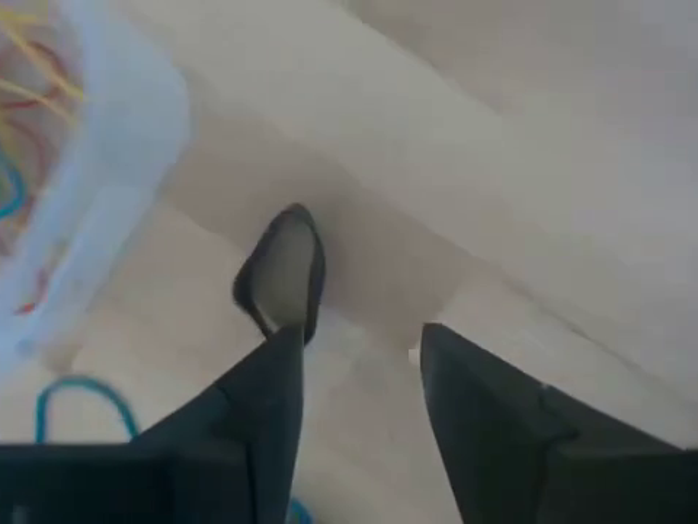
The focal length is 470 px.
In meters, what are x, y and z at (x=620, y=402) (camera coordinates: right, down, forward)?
(0.108, 0.056, 0.195)

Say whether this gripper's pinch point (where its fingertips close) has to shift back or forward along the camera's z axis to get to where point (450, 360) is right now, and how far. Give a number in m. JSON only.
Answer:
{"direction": "back", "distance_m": 0.025}

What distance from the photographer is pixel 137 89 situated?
6.68 inches

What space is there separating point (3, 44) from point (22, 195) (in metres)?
0.06

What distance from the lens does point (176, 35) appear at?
0.17 meters

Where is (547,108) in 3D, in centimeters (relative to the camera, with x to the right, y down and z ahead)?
(6.9, -5.3, 16.8)

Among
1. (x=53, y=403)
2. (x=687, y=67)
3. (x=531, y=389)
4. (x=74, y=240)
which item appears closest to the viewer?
(x=531, y=389)

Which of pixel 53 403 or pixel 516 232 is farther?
pixel 53 403

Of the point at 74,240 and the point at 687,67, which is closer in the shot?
the point at 687,67

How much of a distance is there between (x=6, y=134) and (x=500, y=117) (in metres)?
0.19

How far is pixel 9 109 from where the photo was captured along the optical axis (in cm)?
17.3

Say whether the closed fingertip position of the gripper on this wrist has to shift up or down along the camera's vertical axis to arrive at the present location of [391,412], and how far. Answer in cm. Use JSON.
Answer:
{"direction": "down", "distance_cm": 4.5}

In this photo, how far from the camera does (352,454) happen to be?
20.6cm

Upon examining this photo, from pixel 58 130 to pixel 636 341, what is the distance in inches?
9.35

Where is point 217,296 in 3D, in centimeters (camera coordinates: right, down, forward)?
(-5.4, 1.4, 19.0)

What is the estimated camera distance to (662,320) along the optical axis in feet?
0.61

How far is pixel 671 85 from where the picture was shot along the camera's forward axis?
0.17 meters

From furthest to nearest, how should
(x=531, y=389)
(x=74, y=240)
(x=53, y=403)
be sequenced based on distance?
(x=53, y=403) > (x=74, y=240) > (x=531, y=389)

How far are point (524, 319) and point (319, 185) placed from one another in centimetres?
9.5

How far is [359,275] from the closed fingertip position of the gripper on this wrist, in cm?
7.7

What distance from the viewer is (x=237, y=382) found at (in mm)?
70

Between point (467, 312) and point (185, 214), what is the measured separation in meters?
0.12

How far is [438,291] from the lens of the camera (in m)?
0.19

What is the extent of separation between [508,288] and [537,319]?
0.68 inches

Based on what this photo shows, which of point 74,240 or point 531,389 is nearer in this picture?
point 531,389

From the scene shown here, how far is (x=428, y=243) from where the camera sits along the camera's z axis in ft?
0.59

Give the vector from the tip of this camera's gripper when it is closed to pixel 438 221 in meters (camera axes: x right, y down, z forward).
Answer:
(0.030, -0.033, 0.069)
